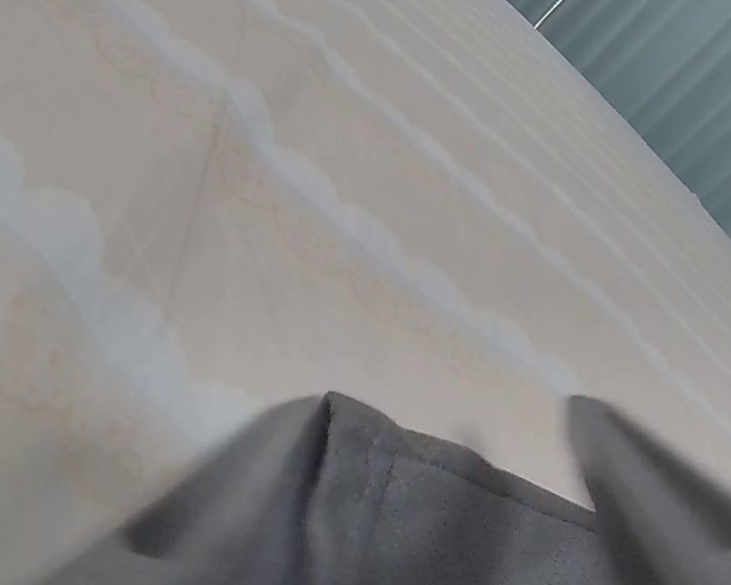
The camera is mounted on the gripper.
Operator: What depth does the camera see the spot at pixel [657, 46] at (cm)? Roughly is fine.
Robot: 102
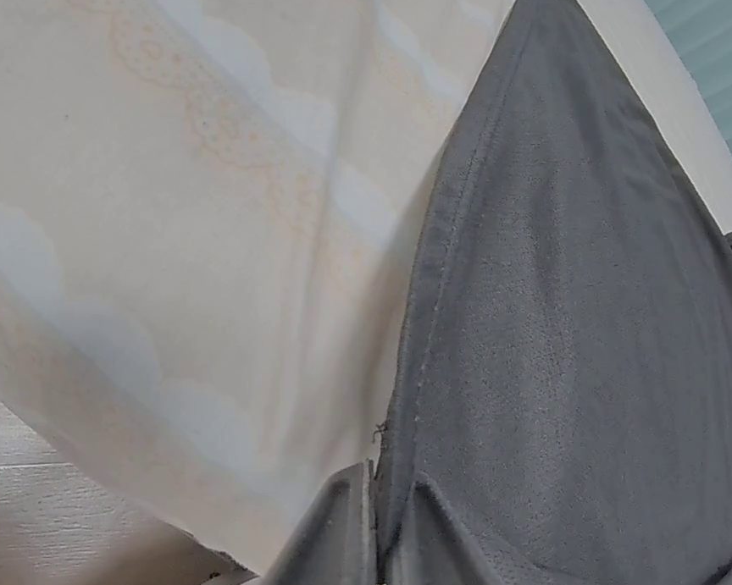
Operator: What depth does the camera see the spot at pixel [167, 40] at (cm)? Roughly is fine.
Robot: 10
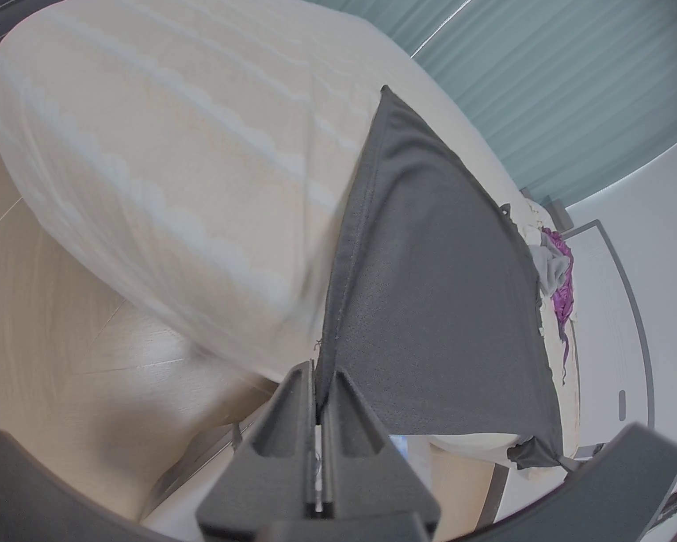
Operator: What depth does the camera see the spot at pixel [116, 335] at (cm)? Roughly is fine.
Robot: 33
